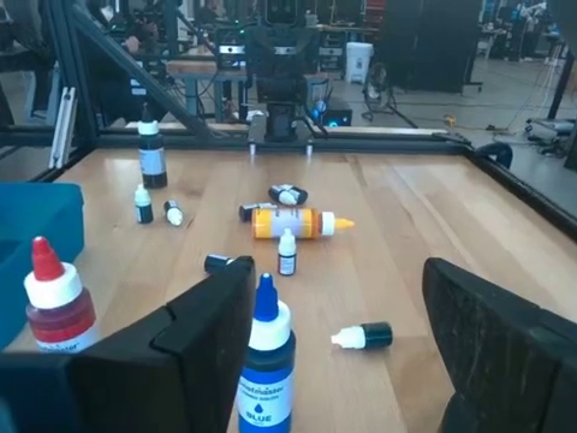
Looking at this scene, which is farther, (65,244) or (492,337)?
(65,244)

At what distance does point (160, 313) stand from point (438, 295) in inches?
2.54

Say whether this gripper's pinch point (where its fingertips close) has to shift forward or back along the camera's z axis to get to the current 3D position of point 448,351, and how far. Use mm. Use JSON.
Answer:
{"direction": "back", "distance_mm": 20}

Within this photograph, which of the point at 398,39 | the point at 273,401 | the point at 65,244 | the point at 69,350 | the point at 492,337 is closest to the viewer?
the point at 492,337

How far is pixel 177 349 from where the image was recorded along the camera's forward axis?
6.2 cm

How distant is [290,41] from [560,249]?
0.450 m

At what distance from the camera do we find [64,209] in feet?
1.219

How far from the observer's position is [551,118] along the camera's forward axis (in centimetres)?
450.5

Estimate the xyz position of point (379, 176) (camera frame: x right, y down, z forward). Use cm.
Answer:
(15.5, -6.9, 65.3)

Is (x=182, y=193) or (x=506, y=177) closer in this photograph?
(x=182, y=193)

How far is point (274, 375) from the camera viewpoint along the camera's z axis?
19.5 centimetres

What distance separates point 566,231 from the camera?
0.489m

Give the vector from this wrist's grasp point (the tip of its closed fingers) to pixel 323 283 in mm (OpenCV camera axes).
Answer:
(21, 48, 277)

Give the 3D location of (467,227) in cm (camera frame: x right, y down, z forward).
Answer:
(23.5, 1.5, 49.9)

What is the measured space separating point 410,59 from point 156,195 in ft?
14.005

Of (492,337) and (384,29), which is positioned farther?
(384,29)

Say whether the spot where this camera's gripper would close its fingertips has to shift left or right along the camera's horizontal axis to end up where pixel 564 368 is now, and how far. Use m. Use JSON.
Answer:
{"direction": "right", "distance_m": 0.026}

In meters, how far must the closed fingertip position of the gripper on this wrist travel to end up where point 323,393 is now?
0.186

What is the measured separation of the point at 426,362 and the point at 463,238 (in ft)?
0.742

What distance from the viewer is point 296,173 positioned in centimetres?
64.6

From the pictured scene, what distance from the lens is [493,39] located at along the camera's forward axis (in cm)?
453.2

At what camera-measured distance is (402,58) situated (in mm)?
4145

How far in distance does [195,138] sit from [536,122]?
4823 millimetres

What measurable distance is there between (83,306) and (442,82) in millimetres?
4800

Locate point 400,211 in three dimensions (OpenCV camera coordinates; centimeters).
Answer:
(15.7, -0.8, 53.5)

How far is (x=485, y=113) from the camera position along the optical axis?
4363 mm

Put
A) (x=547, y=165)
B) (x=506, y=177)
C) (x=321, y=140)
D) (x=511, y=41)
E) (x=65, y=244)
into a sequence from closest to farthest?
(x=65, y=244), (x=506, y=177), (x=321, y=140), (x=547, y=165), (x=511, y=41)
